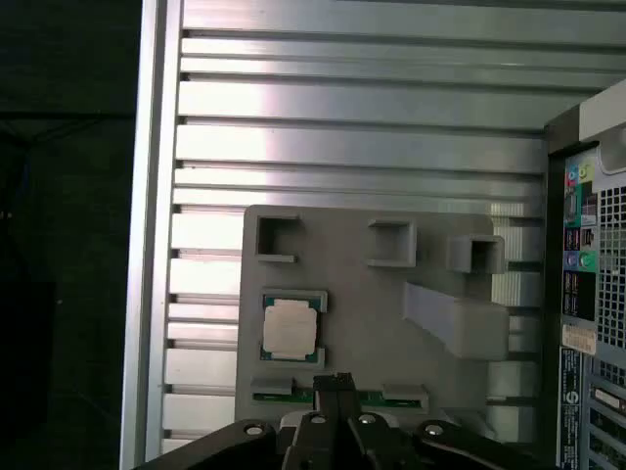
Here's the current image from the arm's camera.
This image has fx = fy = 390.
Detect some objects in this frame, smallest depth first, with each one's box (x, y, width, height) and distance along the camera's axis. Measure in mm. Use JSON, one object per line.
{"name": "green RAM module", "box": [253, 388, 169, 20], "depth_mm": 318}
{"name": "gray plastic tray", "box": [236, 206, 267, 220], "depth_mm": 336}

